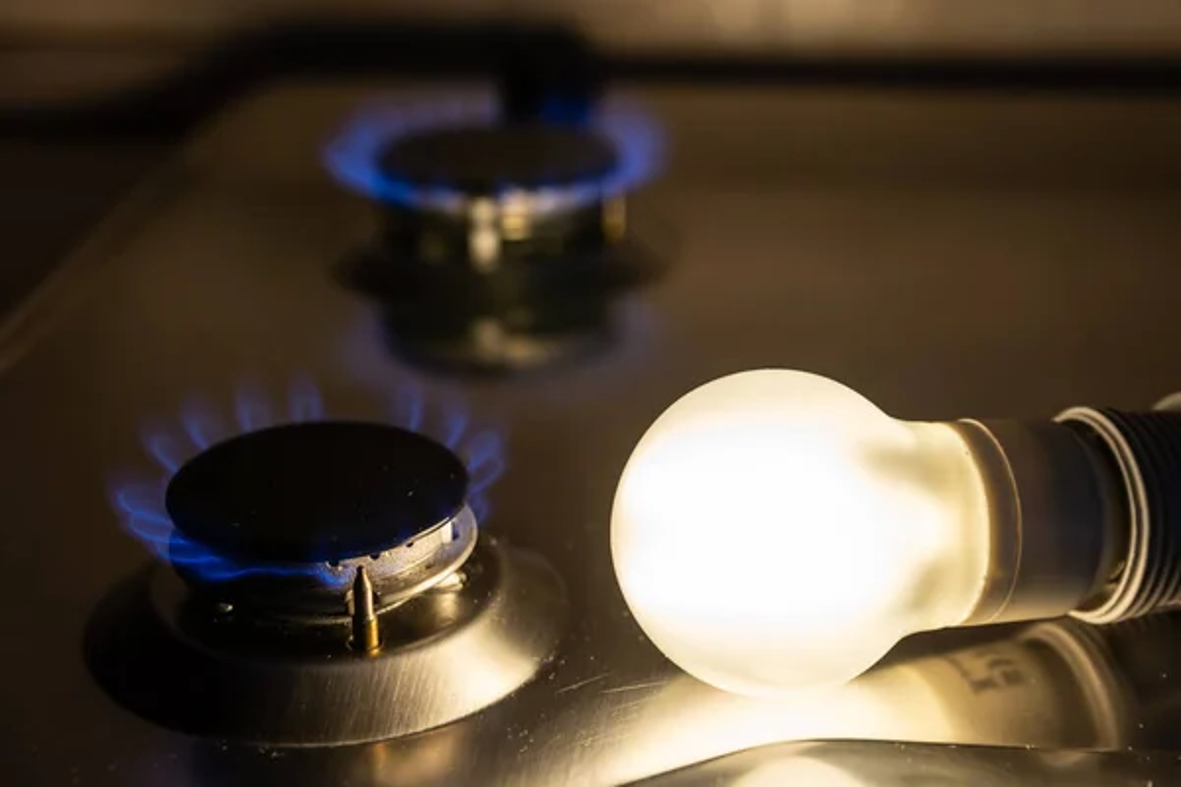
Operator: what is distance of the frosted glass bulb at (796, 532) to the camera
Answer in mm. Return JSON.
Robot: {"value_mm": 342}
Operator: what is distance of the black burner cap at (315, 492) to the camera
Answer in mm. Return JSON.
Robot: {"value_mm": 364}
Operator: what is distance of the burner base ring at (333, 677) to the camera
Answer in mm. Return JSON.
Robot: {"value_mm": 355}
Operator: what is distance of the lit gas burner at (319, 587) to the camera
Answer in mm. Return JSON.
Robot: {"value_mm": 356}
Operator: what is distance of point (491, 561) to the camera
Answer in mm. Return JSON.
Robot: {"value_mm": 386}
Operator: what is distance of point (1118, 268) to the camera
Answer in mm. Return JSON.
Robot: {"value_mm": 546}
